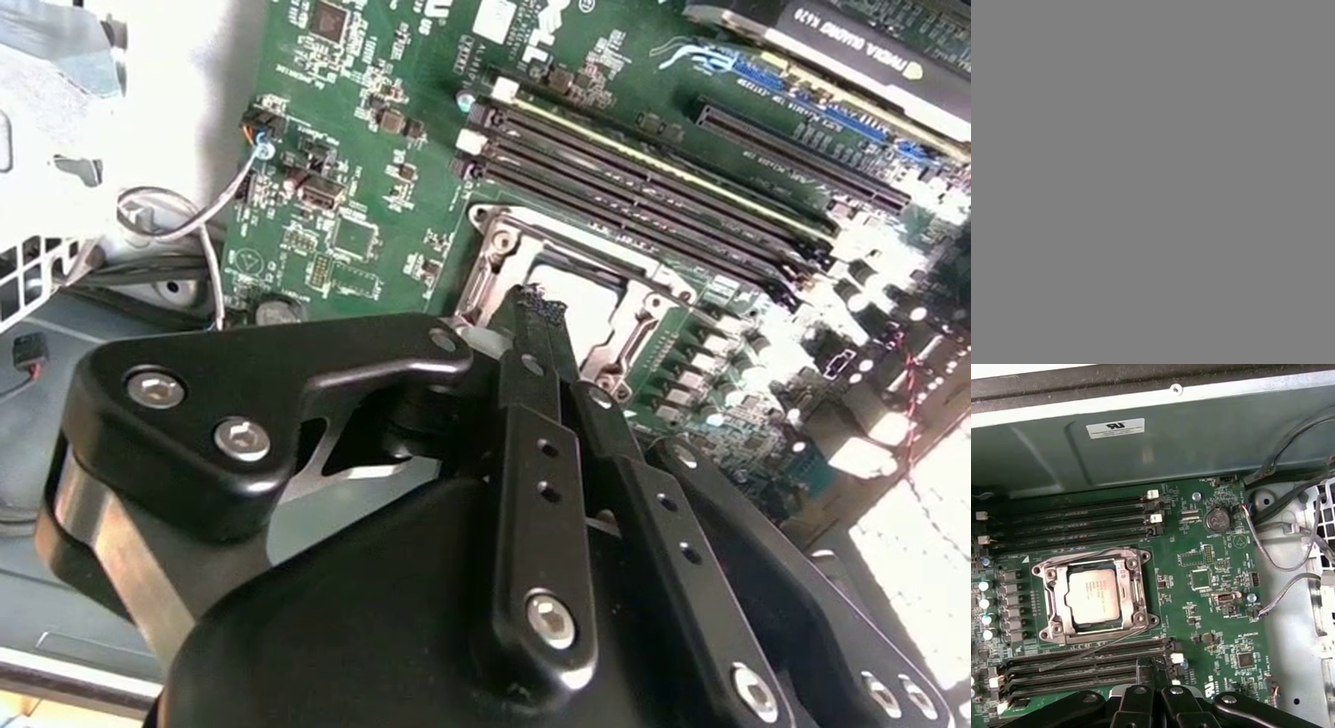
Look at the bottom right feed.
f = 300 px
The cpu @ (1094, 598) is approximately 4.5 cm in width.
